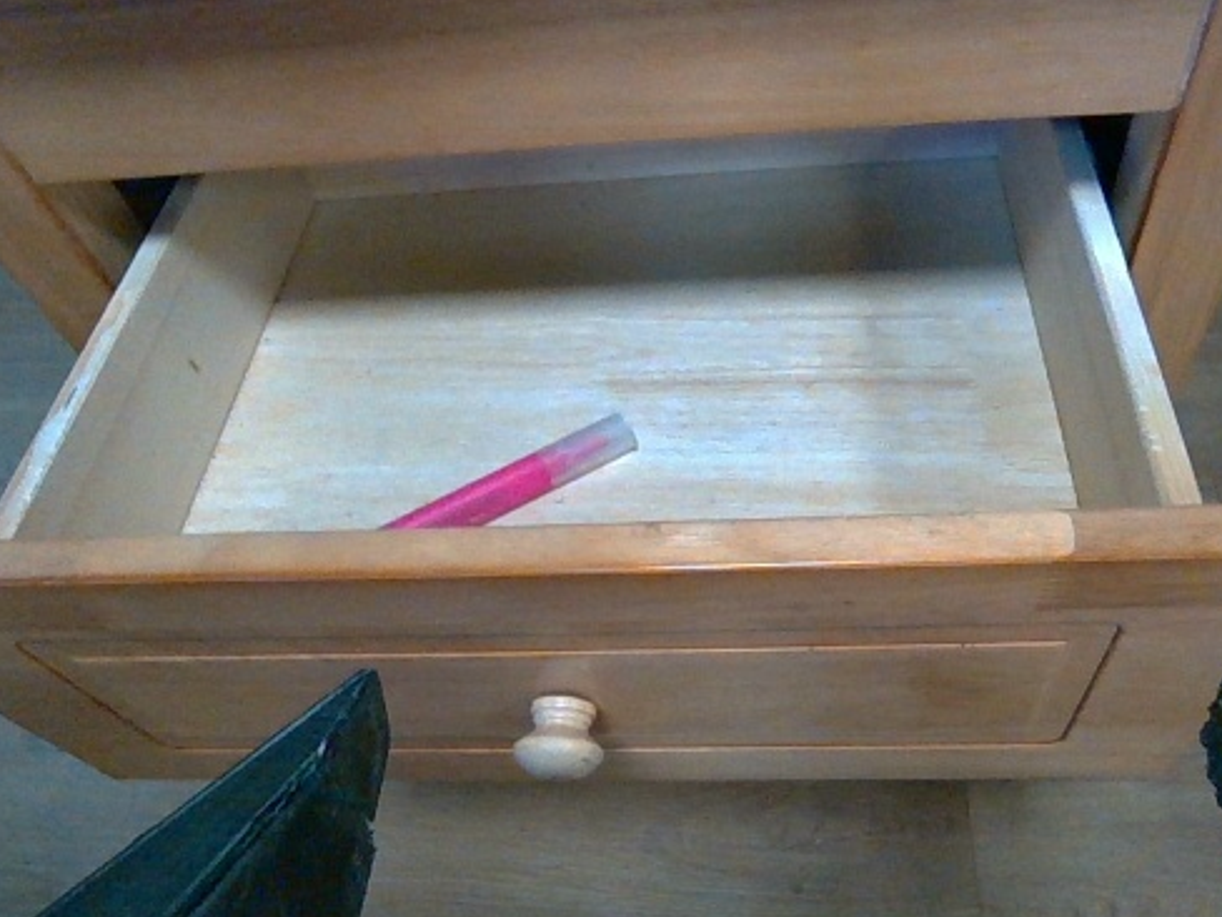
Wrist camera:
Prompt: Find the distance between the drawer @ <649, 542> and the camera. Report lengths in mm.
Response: About 224 millimetres

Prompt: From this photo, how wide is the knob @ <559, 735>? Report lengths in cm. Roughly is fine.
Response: About 2 centimetres

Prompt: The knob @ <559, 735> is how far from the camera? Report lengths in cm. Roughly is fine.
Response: About 27 centimetres

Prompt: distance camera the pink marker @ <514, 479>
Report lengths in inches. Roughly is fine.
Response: About 14 inches

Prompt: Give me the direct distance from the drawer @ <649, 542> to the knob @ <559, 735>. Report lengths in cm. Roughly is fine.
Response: About 8 centimetres

